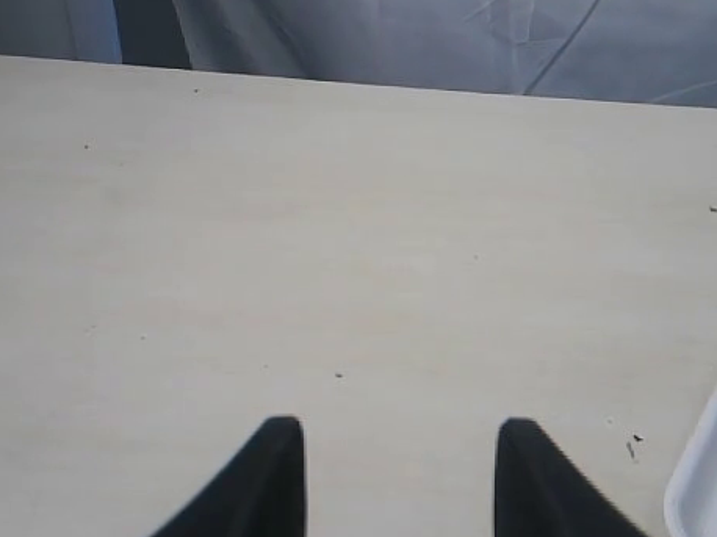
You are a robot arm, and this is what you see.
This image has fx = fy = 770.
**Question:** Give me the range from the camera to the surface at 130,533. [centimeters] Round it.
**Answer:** 27 cm

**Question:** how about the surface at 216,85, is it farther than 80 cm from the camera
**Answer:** no

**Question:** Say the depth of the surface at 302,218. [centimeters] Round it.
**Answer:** 42 cm

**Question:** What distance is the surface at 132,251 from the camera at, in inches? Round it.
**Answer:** 15 in

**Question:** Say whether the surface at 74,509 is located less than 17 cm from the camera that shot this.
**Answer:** no

